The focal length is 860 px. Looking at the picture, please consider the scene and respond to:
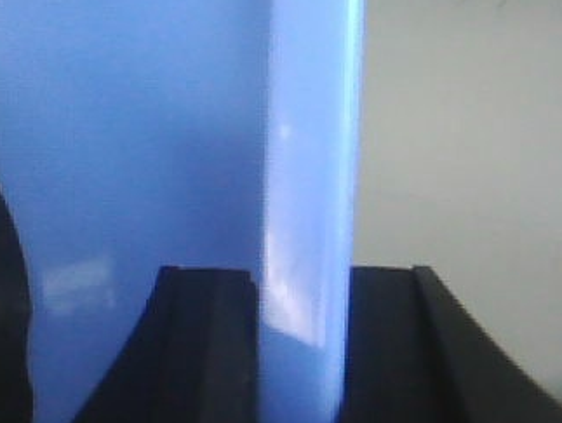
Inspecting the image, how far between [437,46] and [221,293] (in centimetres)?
113.3

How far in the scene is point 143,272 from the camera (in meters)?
0.208

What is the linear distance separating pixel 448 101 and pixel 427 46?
0.085m

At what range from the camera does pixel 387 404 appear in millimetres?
91

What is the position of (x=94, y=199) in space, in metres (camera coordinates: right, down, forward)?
(-0.046, -0.003, 0.216)

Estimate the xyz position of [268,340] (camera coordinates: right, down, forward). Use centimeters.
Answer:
(-0.1, 1.5, 10.1)

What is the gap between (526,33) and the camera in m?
1.110

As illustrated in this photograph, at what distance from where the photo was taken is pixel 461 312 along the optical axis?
0.105m

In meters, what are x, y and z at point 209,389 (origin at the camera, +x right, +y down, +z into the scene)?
(-0.007, 0.018, 0.090)

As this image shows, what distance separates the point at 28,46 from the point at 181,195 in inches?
2.00

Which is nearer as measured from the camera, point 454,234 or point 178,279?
point 178,279

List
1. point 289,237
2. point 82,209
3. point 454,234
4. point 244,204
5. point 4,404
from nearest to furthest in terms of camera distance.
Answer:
point 289,237 → point 4,404 → point 244,204 → point 82,209 → point 454,234

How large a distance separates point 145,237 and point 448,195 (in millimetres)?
1054

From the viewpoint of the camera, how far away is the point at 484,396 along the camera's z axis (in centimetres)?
8.6

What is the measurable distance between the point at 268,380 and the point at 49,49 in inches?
5.01

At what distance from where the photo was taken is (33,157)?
0.208 metres

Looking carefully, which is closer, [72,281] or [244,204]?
[244,204]

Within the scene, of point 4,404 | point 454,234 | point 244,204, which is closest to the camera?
point 4,404

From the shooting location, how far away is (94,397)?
0.090 meters

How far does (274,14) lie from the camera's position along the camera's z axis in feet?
0.372

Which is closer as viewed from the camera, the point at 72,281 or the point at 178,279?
the point at 178,279

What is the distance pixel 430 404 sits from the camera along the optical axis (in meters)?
0.091

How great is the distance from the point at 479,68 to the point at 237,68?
3.389 feet
